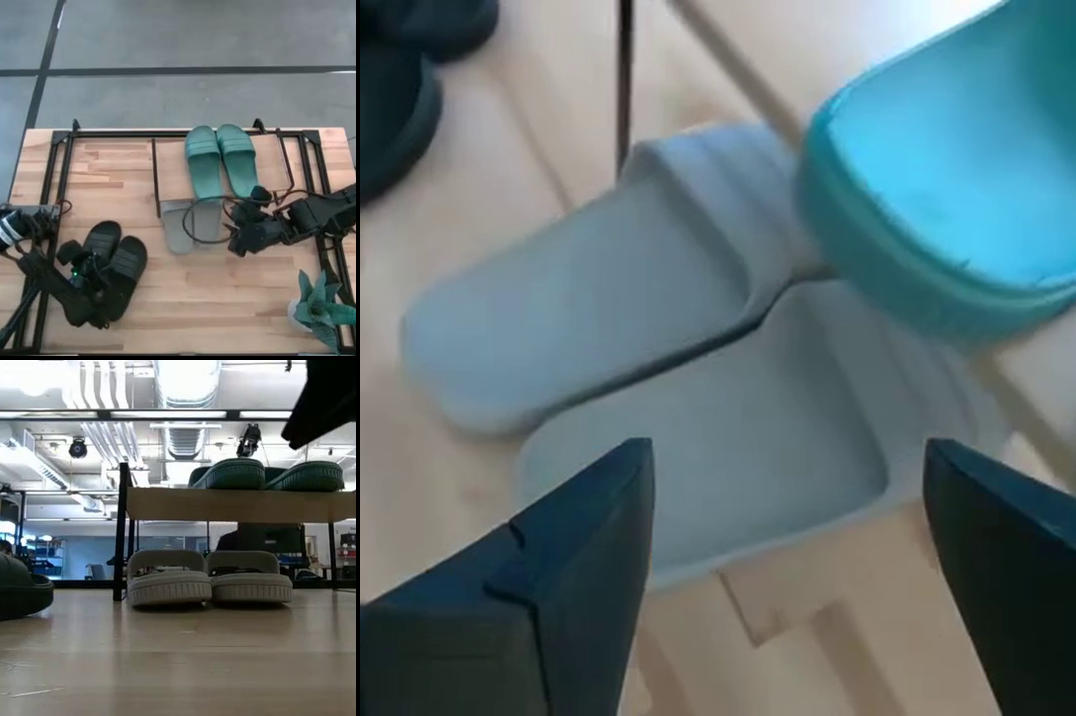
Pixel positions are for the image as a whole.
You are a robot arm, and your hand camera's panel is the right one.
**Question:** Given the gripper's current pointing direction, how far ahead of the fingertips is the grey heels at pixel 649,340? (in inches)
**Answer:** 6.8 inches in the pointing direction.

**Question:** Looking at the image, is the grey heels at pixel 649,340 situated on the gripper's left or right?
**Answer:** left

